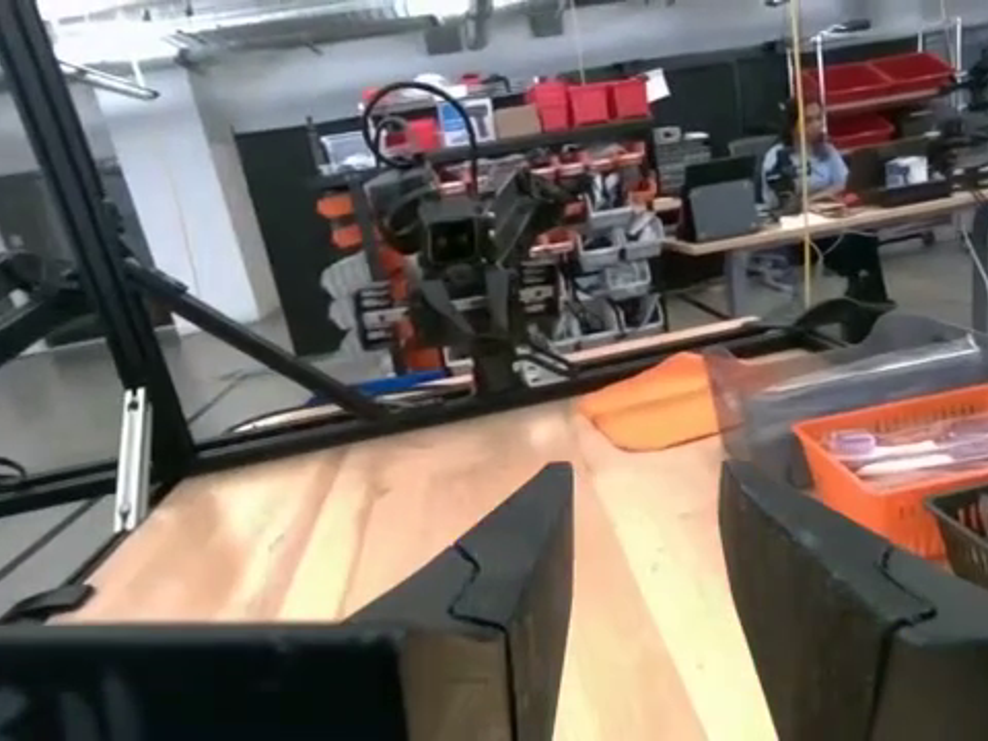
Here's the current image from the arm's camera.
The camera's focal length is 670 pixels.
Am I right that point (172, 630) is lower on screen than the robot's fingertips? yes
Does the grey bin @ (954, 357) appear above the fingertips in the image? yes
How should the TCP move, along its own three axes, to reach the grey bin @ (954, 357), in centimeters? right 25.7 centimeters, down 10.0 centimeters, forward 35.3 centimeters
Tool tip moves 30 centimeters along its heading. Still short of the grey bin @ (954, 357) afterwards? yes
